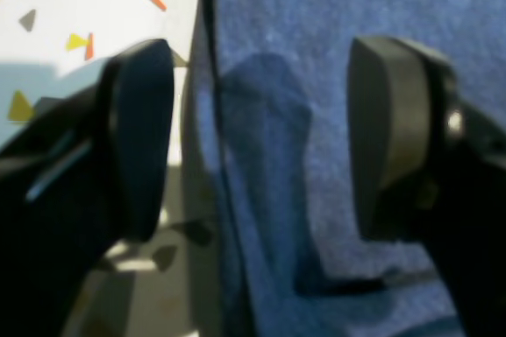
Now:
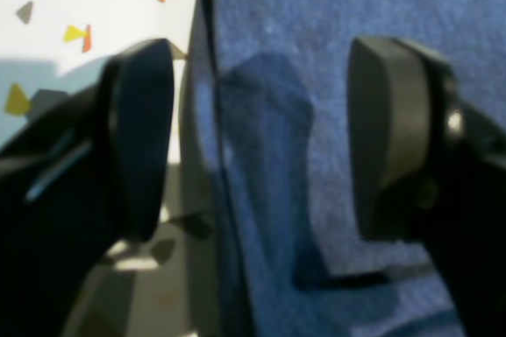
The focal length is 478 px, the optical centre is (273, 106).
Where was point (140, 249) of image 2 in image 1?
[140, 250]
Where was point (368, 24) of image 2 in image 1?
[368, 31]
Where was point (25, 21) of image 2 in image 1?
[28, 29]
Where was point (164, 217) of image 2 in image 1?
[164, 220]
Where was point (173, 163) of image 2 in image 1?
[173, 166]
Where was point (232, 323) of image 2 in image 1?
[234, 329]
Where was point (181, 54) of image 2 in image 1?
[183, 62]
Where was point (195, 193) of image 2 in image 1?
[197, 200]
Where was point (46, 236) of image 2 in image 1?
on the gripper
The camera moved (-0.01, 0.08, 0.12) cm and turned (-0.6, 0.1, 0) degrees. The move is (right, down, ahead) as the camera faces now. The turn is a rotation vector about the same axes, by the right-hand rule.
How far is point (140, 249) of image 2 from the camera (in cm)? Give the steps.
In image 1: (140, 250)
Lens distortion: small
With the camera's turn undone = (140, 250) rotated by (0.6, -0.1, 0) degrees = (140, 245)
Shift in y = 245 - 249 = -4 px, too small to triangulate
Depth ~ 14.6 cm
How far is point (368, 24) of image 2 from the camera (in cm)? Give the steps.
In image 1: (368, 31)
Lens distortion: small
With the camera's turn undone = (368, 31) rotated by (0.6, -0.1, 0) degrees = (367, 26)
Shift in y = 26 - 24 = 2 px, too small to triangulate
Depth ~ 17.3 cm
